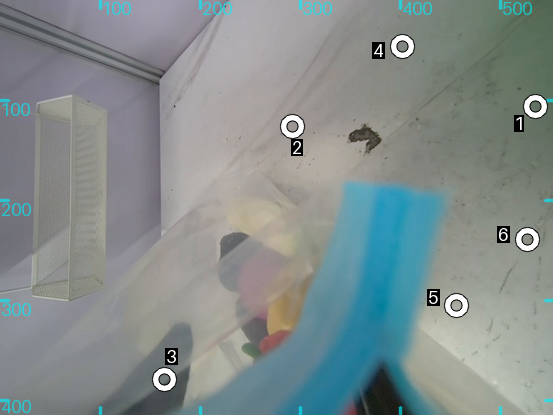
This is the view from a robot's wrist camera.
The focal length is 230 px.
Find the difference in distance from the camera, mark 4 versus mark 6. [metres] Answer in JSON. {"estimate_m": 0.046}
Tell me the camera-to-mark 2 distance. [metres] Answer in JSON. {"estimate_m": 0.288}
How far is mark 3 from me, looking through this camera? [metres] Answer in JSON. {"estimate_m": 0.073}
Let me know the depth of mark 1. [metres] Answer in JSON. {"estimate_m": 0.155}
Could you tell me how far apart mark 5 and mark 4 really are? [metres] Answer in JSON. {"estimate_m": 0.202}
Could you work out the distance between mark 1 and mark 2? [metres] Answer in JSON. {"estimate_m": 0.200}
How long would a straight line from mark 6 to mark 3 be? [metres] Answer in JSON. {"estimate_m": 0.216}
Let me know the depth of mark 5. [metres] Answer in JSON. {"estimate_m": 0.183}
